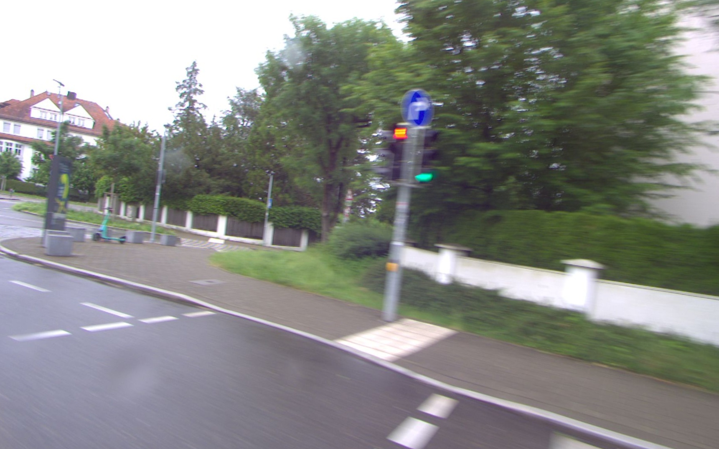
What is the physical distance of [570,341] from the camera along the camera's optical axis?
6.08 meters

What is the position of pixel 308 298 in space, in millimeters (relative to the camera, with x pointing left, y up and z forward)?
(1019, -1417, 8213)

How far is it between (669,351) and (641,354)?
1.20 feet

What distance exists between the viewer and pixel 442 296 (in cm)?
815

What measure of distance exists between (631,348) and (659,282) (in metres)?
1.40

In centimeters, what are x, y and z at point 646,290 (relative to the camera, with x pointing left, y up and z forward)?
(-451, -100, 630)

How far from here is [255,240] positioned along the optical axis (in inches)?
1149

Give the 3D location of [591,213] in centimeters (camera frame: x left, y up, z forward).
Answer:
(-428, 19, 746)

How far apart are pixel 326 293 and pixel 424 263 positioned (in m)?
2.56

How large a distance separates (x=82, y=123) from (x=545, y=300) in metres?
85.0

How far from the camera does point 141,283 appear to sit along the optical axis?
7.83m

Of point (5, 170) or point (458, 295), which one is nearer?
point (458, 295)

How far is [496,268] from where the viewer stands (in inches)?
314

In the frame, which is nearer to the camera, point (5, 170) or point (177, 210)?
point (177, 210)

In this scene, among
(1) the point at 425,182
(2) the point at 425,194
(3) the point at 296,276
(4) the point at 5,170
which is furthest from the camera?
(4) the point at 5,170

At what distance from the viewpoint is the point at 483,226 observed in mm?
8655

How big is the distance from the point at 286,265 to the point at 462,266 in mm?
5648

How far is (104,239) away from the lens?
15079 mm

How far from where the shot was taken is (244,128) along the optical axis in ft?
131

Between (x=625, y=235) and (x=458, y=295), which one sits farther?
(x=458, y=295)

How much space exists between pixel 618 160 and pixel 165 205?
30.6m

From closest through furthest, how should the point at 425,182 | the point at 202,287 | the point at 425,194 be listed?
the point at 425,182, the point at 202,287, the point at 425,194

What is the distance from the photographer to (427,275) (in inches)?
371
